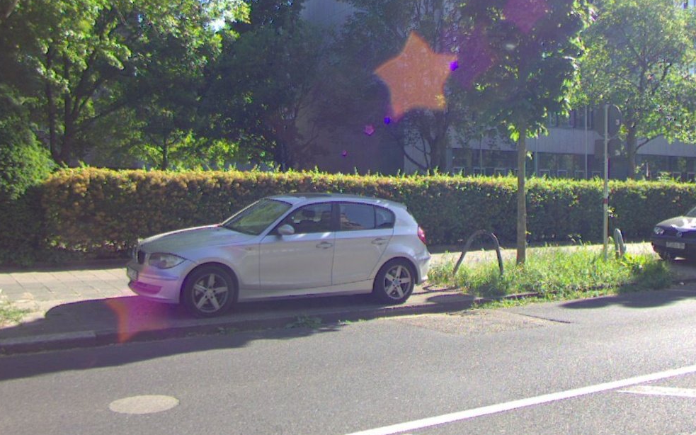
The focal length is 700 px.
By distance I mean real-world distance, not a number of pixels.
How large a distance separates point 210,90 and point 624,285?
36564mm

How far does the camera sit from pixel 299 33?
1482 inches

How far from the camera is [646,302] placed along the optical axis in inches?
400

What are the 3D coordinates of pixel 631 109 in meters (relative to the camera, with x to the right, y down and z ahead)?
(12.09, -4.46, 30.15)

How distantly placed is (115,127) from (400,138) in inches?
832

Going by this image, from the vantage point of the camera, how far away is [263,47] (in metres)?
38.7

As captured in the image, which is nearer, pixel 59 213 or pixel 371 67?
pixel 59 213

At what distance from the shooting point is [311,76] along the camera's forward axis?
4160 centimetres

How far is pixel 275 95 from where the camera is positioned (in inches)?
1677

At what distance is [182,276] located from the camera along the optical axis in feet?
26.5

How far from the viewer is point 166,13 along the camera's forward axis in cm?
1363

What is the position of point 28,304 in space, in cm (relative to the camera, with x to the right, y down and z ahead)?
(-401, 105, 863)

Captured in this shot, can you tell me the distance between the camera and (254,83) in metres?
42.5

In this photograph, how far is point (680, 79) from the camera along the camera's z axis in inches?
1319

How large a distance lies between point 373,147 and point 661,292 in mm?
32916

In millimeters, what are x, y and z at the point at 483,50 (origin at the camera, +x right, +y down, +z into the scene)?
(2075, -2473, 10716)

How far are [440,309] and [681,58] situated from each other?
24.7 m

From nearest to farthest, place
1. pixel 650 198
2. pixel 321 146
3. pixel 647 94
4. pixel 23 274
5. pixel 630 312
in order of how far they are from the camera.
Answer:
pixel 630 312 → pixel 23 274 → pixel 650 198 → pixel 647 94 → pixel 321 146

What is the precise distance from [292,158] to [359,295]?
34.6 m

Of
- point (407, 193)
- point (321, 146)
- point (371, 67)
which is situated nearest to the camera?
point (407, 193)

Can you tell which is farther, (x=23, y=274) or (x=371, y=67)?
(x=371, y=67)

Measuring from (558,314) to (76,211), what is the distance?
7.97 m

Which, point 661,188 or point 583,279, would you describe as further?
point 661,188
